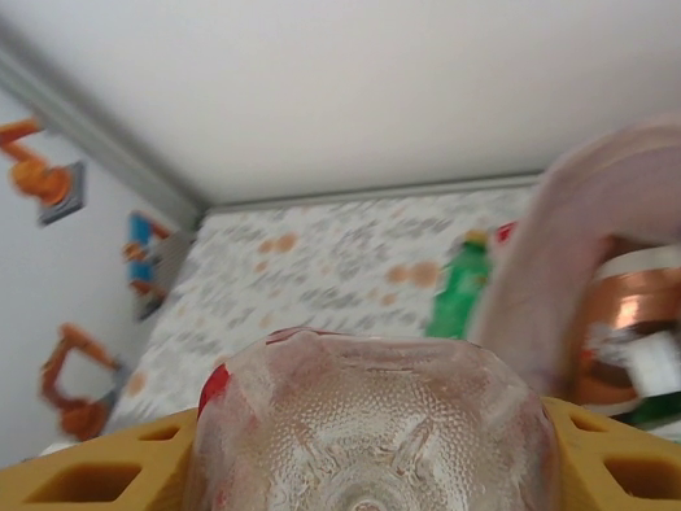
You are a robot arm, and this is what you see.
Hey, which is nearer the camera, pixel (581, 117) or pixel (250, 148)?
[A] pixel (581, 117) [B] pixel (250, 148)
[A]
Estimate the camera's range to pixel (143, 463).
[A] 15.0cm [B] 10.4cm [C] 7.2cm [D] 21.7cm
[C]
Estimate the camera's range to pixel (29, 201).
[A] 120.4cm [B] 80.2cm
[B]
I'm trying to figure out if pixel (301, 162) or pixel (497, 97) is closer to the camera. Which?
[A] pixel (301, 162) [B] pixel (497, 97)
[B]
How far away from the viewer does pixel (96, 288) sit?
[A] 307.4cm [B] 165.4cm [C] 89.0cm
[C]
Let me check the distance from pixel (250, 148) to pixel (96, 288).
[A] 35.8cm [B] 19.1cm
[A]
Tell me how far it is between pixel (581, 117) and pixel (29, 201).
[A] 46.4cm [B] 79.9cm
[B]
